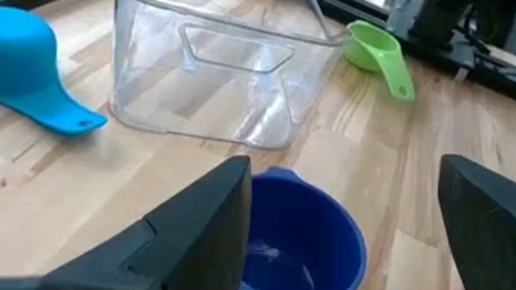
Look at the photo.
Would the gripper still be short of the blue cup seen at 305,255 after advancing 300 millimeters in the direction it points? nope
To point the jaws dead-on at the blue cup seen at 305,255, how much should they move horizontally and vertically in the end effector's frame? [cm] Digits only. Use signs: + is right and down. [-1.1, 12.7]
